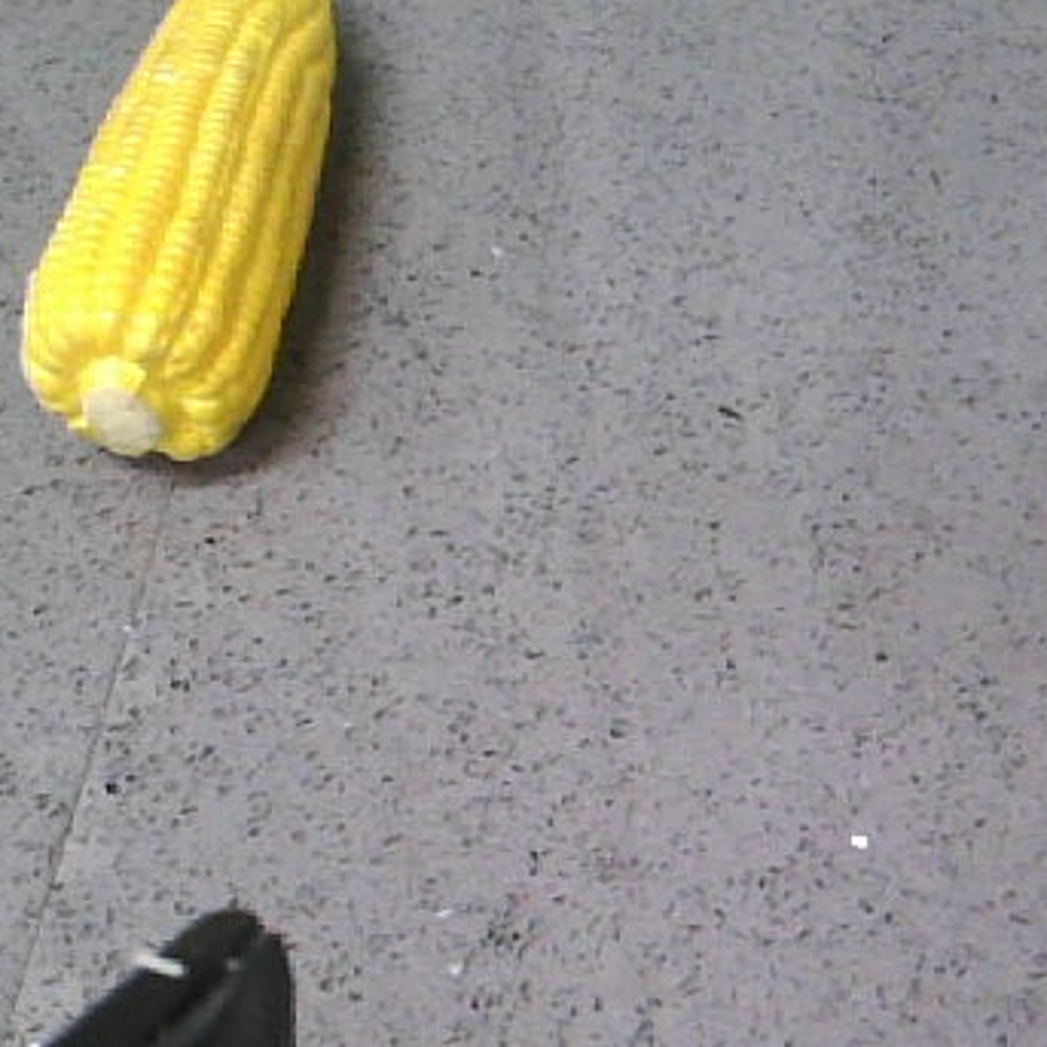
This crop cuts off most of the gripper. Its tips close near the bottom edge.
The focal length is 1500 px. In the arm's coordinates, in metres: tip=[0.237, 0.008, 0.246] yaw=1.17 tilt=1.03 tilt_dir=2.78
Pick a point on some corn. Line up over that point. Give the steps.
Corn: at (160, 288)
Spot straight below the gripper: below the image
Gap right in the image ≈ -0.114 m
Gap up in the image ≈ 0.193 m
Image right, in the arm's axes = (cos(yaw), sin(yaw)) = (cos(1.17), sin(1.17)) = (0.390, 0.921)
Image up, in the arm's axes = (-sin(yaw), cos(yaw)) = (-0.921, 0.390)
Move = gap right * image right + gap up * image up = -0.114 * (0.390, 0.921) + 0.193 * (-0.921, 0.390) = (-0.222, -0.030) m
Target = tip + move = (0.237, 0.008) + (-0.222, -0.030) = (0.015, -0.022) m
Length of the move = sqrt((-0.222)^2 + (-0.030)^2) = 0.224 m
Already lined up (within 0.02 m)? 0.224 >= 0.02, so no
